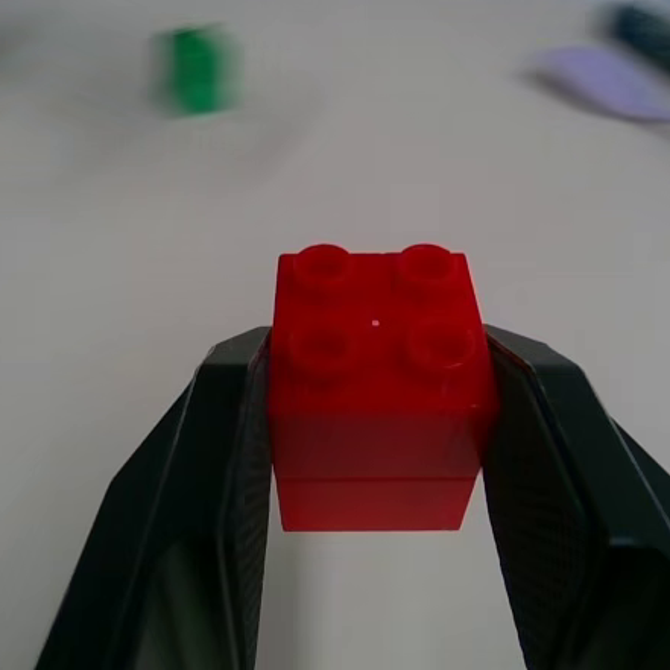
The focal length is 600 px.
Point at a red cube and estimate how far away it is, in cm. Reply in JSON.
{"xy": [374, 385], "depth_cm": 8.0}
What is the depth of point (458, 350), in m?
0.081
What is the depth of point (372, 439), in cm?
8.2
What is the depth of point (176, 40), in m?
0.328
